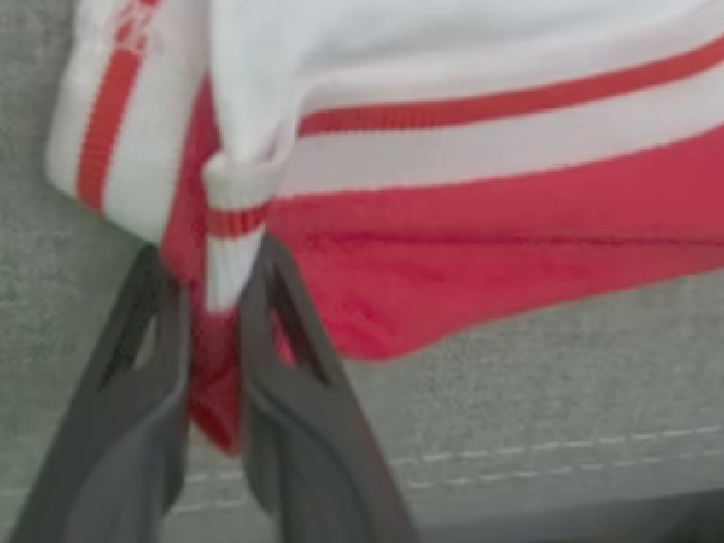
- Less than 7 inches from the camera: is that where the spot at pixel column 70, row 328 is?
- Yep
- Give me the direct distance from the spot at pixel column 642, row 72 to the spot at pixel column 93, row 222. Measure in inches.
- Approximately 3.3 inches
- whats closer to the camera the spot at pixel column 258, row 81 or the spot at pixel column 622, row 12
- The spot at pixel column 258, row 81
